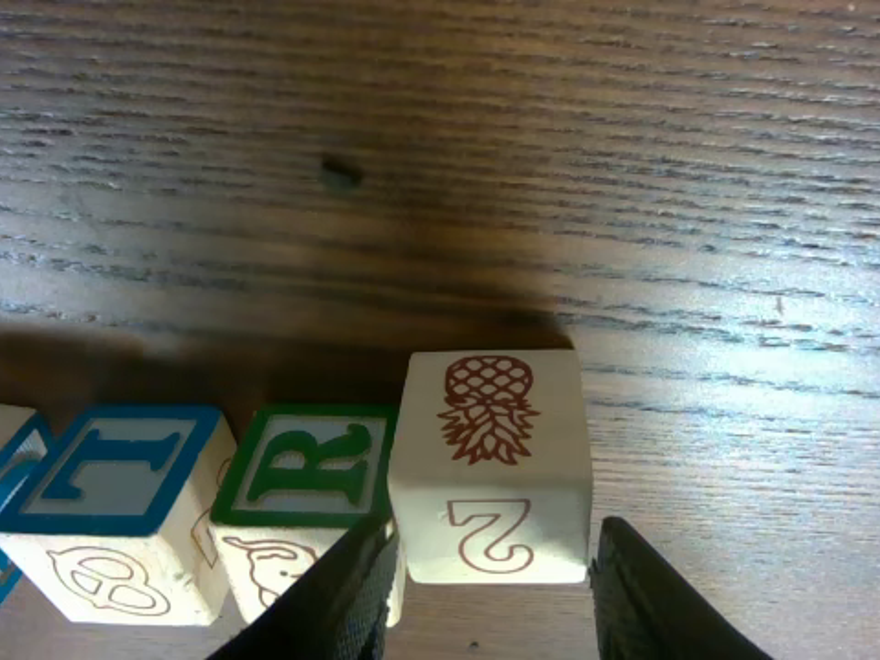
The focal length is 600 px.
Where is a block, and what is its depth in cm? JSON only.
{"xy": [101, 530], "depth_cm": 9.7}
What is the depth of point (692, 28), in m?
0.077
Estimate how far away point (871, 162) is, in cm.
8.8
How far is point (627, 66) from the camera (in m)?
0.080
